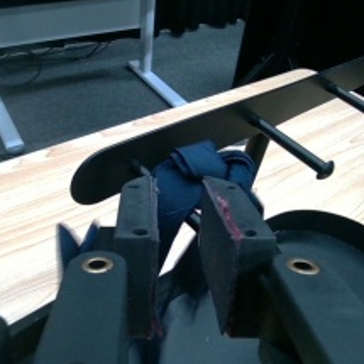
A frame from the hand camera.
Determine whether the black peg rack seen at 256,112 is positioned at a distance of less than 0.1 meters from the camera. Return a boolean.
false
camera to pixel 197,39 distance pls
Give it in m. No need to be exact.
It's 2.30 meters away.
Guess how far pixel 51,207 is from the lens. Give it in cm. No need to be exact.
36 centimeters.
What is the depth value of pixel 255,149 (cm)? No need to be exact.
Close to 21 centimeters.
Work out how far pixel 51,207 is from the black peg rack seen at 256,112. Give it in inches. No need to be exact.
Approximately 10 inches.
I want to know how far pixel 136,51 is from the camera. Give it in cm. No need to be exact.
205 centimeters, roughly.
